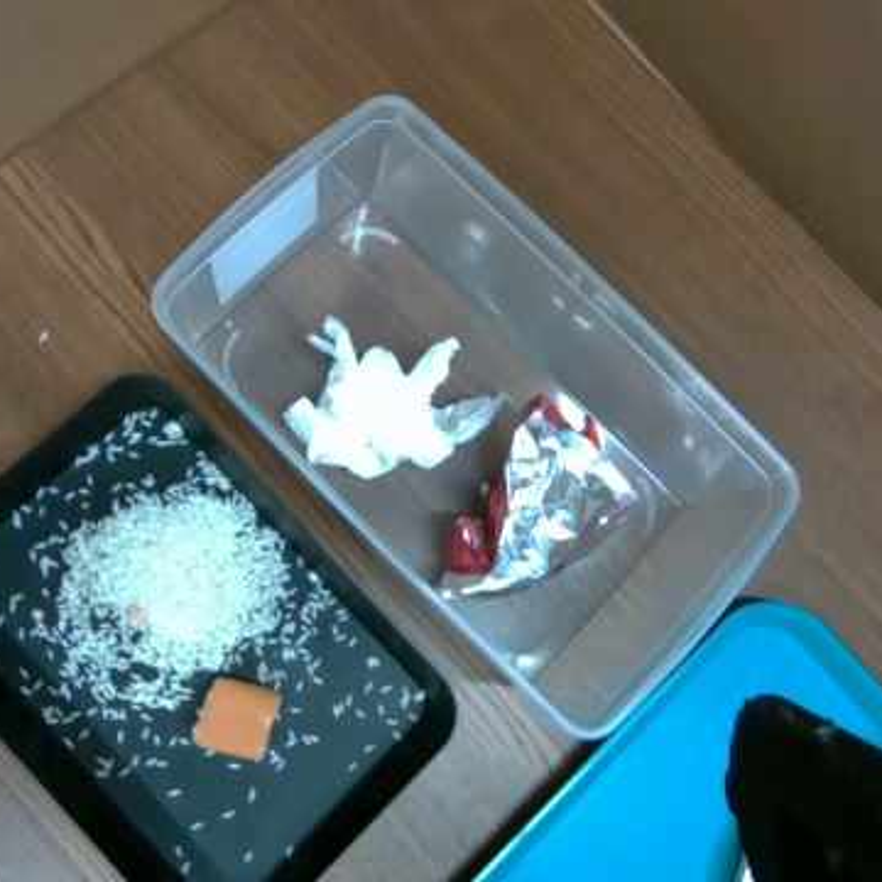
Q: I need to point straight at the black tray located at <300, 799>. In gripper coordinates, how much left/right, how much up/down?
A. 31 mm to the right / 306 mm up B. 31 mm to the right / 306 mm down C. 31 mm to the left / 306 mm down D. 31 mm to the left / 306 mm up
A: C.
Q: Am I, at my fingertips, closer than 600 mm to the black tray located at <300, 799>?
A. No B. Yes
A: B.
